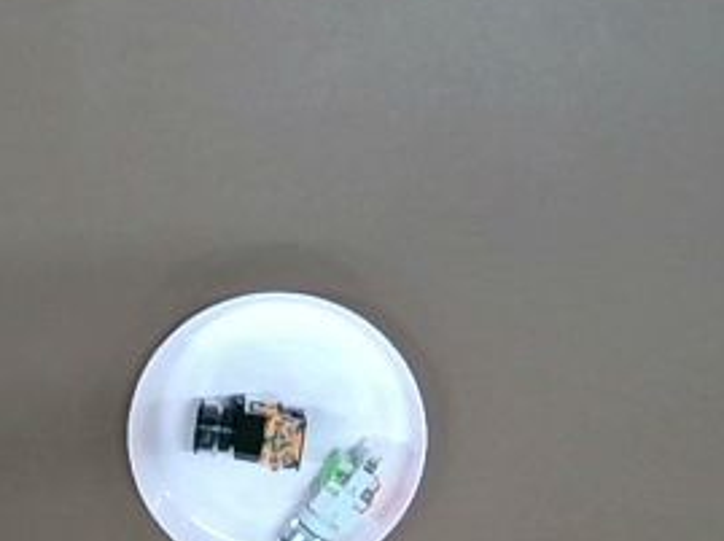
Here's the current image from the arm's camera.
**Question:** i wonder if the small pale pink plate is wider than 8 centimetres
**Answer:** yep

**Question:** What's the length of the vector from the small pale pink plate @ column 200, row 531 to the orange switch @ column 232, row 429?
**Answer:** It's about 7.7 centimetres.

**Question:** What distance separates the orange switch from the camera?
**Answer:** 62.8 centimetres.

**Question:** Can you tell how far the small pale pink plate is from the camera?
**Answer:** Looks like 65.5 centimetres.

